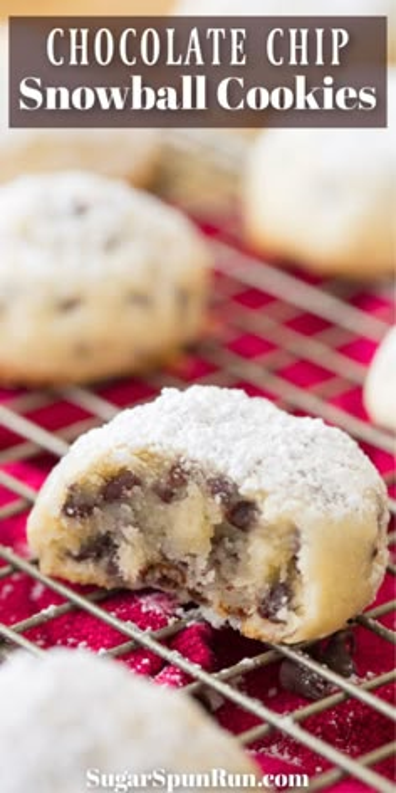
Between the chocolate chip at (302, 681) and the bitten cookie at (220, 511), the distance is one inch.
The range from the camera to the bitten cookie at (220, 511) is twelve inches.
